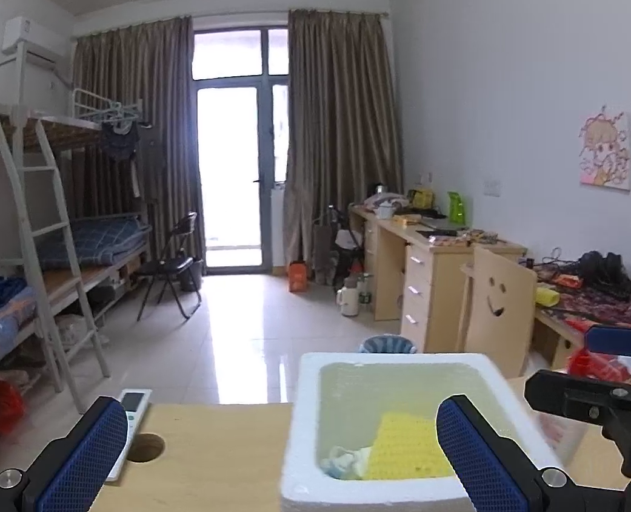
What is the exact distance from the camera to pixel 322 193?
11.672 feet

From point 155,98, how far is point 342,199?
6.882 feet

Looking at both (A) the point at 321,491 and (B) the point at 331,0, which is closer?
(A) the point at 321,491

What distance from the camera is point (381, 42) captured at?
10.956 feet

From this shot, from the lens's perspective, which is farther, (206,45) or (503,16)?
(206,45)

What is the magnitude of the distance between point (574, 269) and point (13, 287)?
7.866 ft

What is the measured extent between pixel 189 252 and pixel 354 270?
1596 mm

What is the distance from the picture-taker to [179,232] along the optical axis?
2.609 m

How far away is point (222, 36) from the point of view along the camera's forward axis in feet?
10.902

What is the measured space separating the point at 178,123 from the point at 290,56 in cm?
127.0

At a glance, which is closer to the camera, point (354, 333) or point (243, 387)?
point (243, 387)

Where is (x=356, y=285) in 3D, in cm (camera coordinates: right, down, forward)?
(31.1, 21.8, 279.6)

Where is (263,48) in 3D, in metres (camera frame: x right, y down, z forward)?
(-0.483, -2.150, 3.386)

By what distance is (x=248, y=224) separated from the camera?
149.28 inches

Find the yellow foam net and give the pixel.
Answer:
(406,452)

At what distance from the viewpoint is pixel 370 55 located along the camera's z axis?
3354 mm

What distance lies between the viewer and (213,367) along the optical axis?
1972 millimetres

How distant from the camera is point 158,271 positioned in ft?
8.729
